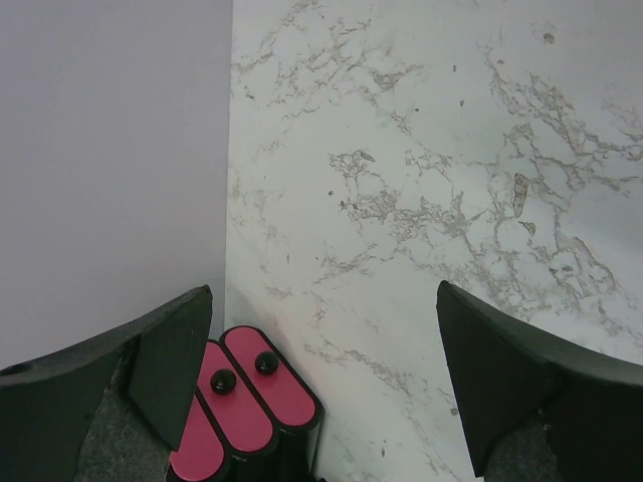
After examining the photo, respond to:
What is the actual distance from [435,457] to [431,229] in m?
0.204

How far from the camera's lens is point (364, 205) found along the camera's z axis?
1.155ft

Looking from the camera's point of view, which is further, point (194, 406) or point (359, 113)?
point (194, 406)

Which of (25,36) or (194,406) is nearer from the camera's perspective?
(25,36)

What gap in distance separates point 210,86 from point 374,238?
307 mm

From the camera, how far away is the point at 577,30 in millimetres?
199

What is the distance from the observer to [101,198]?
47.7 centimetres

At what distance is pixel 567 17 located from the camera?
0.201 metres

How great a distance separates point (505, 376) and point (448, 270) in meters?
0.207

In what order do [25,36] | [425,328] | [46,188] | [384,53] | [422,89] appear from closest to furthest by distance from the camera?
[422,89], [384,53], [425,328], [25,36], [46,188]

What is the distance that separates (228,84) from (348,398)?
0.413 metres

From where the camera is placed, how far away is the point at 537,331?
3.81 inches

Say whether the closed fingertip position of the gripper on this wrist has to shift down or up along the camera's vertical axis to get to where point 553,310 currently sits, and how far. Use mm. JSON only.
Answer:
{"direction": "down", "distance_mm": 23}

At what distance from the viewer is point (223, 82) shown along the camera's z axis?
0.503 meters

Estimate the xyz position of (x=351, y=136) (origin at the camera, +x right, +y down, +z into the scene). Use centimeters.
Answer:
(2.1, -9.4, 34.7)

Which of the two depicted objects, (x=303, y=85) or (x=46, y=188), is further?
(x=46, y=188)

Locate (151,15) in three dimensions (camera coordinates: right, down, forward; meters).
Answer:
(-0.190, -0.246, 0.421)

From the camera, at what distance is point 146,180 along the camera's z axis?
0.501 m

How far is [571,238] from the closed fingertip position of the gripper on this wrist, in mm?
158

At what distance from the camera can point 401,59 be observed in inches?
11.35

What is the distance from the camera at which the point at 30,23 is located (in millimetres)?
365

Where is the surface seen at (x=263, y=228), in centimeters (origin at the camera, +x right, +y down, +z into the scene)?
(-8.2, -1.9, 51.2)

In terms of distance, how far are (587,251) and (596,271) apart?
12mm

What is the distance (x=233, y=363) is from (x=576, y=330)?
1.317ft

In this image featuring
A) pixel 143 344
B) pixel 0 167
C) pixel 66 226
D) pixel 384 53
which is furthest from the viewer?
pixel 66 226

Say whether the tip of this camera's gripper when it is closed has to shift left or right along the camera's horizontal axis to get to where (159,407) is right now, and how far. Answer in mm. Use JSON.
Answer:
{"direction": "left", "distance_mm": 42}

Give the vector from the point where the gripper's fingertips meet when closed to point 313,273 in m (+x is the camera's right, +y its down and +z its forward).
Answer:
(-0.013, 0.016, 0.291)
